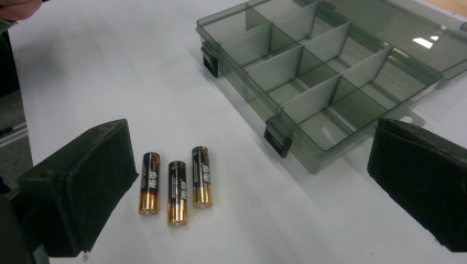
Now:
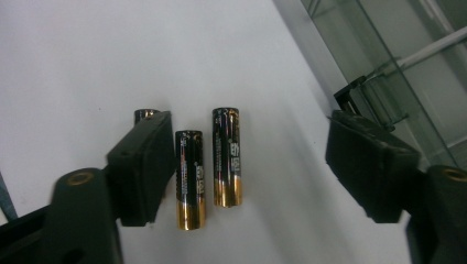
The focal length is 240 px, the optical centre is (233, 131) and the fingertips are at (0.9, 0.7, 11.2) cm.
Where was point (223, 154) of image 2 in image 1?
[198, 172]
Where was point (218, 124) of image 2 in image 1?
[195, 156]
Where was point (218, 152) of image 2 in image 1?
[195, 171]
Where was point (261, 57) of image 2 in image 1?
[221, 123]
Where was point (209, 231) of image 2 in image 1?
[189, 230]
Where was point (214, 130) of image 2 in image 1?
[192, 160]
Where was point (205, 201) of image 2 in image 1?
[186, 205]
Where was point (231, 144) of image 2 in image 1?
[203, 166]
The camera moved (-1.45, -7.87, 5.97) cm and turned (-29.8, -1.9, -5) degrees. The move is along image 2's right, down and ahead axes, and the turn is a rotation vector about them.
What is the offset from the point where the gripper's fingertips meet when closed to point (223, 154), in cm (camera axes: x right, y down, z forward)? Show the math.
Match in image 1: (198, 172)
Lens distortion: small
Without the rotation = (198, 172) rotated by (29.8, 1.9, 5) degrees = (207, 40)
Shift in y = 40 - 154 = -114 px
Pixels from centre = 40 - 131 = -91 px
Depth = (focal length * move down - pixels from centre * move ahead) / shift = (240 * (-7.87) - (-91) * 5.97) / (-114) = (-1888.8 - (-543.27)) / (-114) = -1345.53 / (-114) = 11.8 cm
Right of the camera = (x - centre x) * depth / focal length = (223 - 233) * 11.8 / 240 = -0.5 cm
Down from the camera = (y - centre y) * depth / focal length = (154 - 131) * 11.8 / 240 = 1.1 cm
Offset = (right, down, depth) - fingertips = (-0.5, 1.1, 11.8) - (0.9, 0.7, 11.2) = (-1.4, 0.4, 0.6) cm
Is that point where the fingertips would close? yes
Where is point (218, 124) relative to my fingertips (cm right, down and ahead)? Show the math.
Match in image 1: (195, 156)
Lens distortion: small
Without the rotation = (195, 156) rotated by (29.8, 1.9, 5) degrees = (204, 22)
Shift in y = 22 - 124 = -102 px
Pixels from centre = 22 - 131 = -109 px
Depth = (focal length * move down - pixels from centre * move ahead) / shift = (240 * (-7.87) - (-109) * 5.97) / (-102) = (-1888.8 - (-650.73)) / (-102) = -1238.07 / (-102) = 12.1 cm
Right of the camera = (x - centre x) * depth / focal length = (218 - 233) * 12.1 / 240 = -0.8 cm
Down from the camera = (y - centre y) * depth / focal length = (124 - 131) * 12.1 / 240 = -0.4 cm
Offset = (right, down, depth) - fingertips = (-0.8, -0.4, 12.1) - (0.9, 0.7, 11.2) = (-1.7, -1.1, 0.9) cm
Is that point where the fingertips would close? maybe
